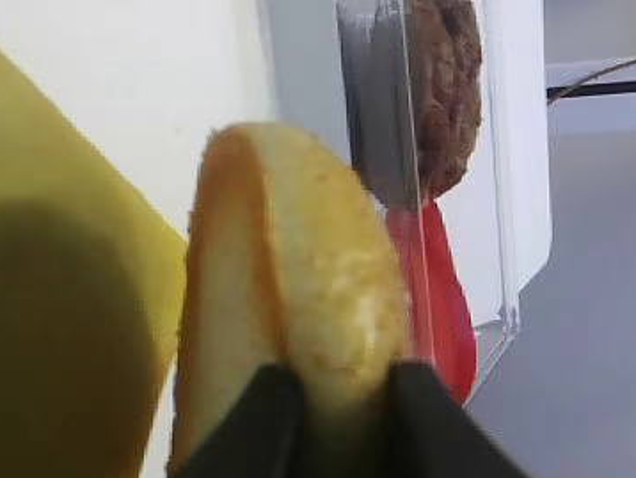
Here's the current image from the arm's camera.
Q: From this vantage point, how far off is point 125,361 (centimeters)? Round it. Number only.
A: 16
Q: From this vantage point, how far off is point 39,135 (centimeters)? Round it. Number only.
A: 15
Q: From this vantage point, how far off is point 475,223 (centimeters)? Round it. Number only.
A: 42
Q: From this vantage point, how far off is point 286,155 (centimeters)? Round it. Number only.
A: 13
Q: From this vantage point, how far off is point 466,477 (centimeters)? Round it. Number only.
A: 9
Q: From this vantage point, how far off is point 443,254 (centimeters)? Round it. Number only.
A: 35
